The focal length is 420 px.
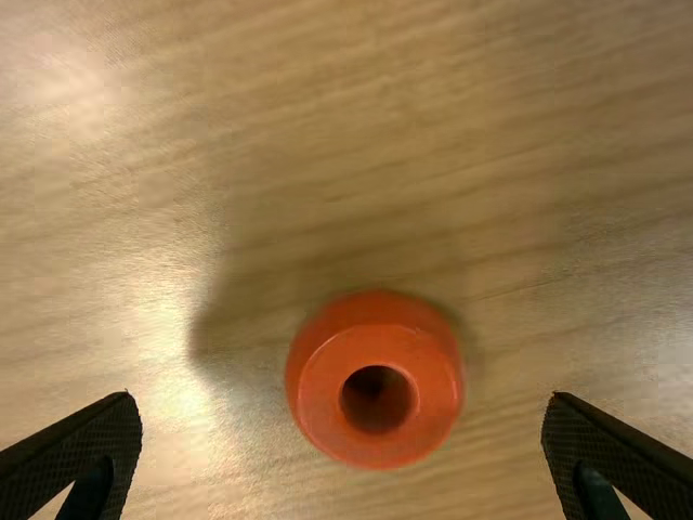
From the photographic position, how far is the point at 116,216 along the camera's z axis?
0.353 feet

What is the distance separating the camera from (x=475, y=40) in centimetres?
9.9

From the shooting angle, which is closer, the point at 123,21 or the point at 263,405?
the point at 123,21

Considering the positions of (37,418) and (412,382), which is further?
(37,418)

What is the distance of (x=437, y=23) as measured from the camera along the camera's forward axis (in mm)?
98

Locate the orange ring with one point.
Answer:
(326, 395)

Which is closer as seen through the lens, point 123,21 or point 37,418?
point 123,21

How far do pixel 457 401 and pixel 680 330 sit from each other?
7.0 centimetres

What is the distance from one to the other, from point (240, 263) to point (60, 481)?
58 mm

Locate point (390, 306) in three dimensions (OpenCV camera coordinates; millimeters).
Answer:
(12, 10, 97)

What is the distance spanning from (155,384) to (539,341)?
0.107 metres

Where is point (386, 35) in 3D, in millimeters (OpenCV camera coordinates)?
(11, -54, 99)

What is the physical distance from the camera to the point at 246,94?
0.333 feet

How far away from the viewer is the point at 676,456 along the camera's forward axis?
0.063 m

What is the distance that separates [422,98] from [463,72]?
0.011 m

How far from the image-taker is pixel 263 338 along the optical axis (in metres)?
0.114

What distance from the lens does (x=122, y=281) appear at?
0.365ft

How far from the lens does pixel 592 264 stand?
0.110m
